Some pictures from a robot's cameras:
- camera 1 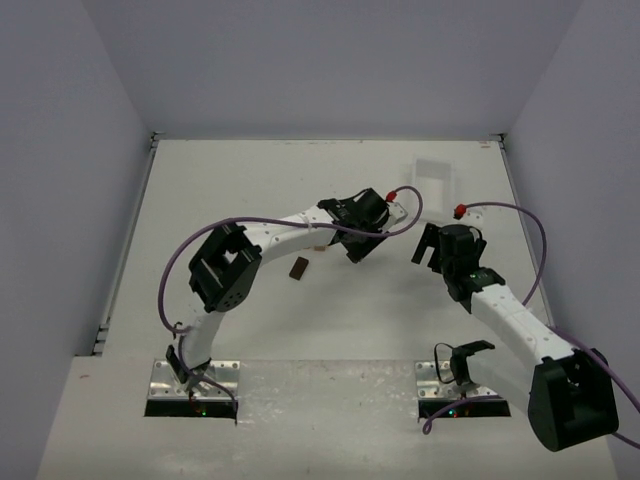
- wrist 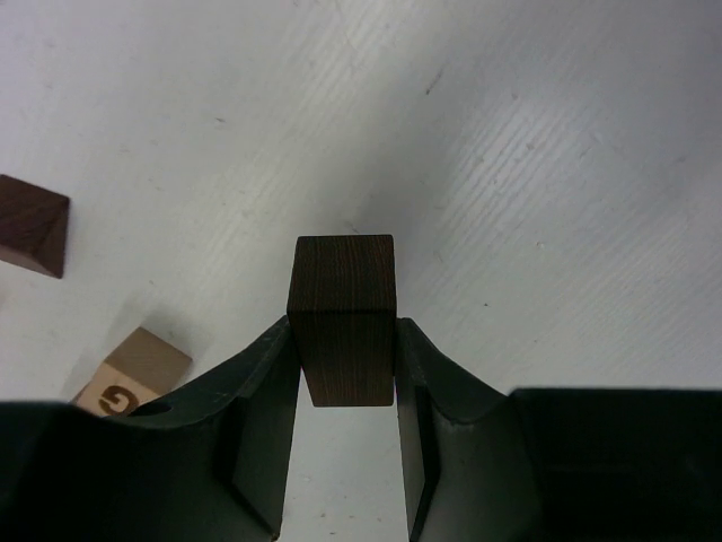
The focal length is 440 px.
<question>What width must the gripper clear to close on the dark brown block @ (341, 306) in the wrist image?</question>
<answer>It measures about 30 millimetres.</answer>
